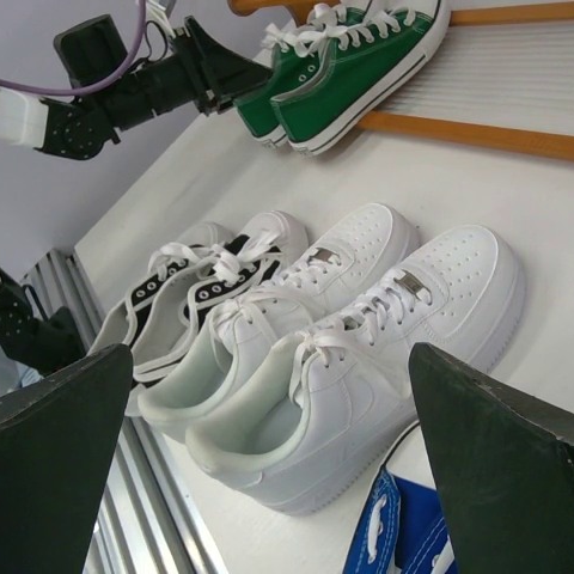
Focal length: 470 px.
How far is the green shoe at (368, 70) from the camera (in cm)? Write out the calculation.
Physical size ≈ 9.8 cm
Opposite edges: (331, 28), (389, 94)
Size in pixels = √((389 − 331)² + (94 − 28)²) = 88 px
Depth = focal length × physical size / size in pixels = 470 × 9.8 / 88 = 52.3 cm
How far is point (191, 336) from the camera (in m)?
0.428
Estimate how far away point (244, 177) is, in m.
0.662
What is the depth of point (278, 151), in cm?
65.1
